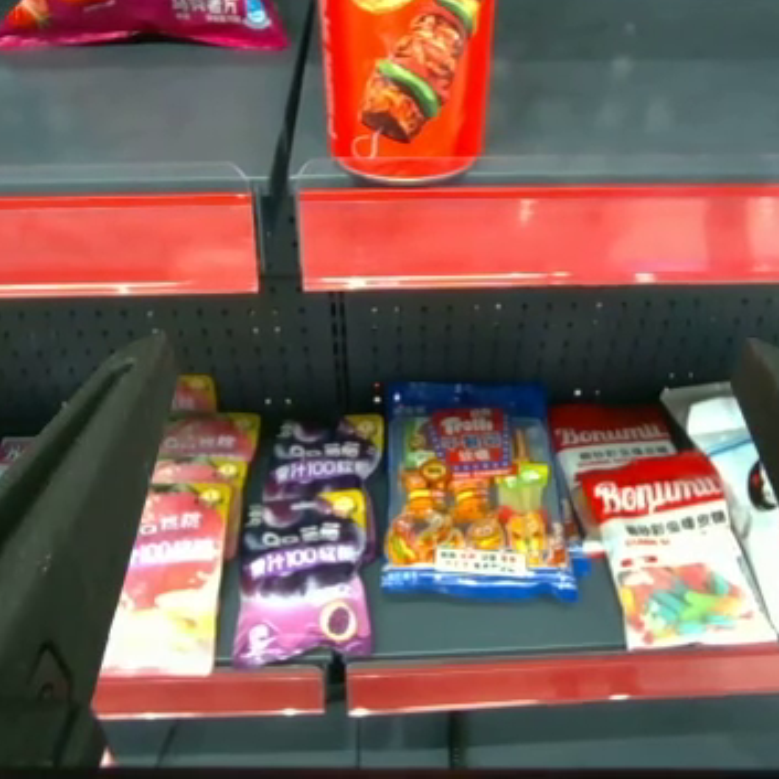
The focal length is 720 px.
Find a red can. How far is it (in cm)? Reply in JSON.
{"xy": [409, 31], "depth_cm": 24.9}
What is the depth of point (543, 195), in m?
0.282
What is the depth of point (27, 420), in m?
0.753
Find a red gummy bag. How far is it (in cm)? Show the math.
Pixel: (60, 16)
Endpoints: (7, 17), (276, 17)
Size in pixels = 276 - 7 = 269 px
Actual size ≈ 15.3 cm
Distance = focal length · actual size / size in pixels = 720 · 15.3 / 269 = 41.0 cm
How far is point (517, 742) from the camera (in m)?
0.902
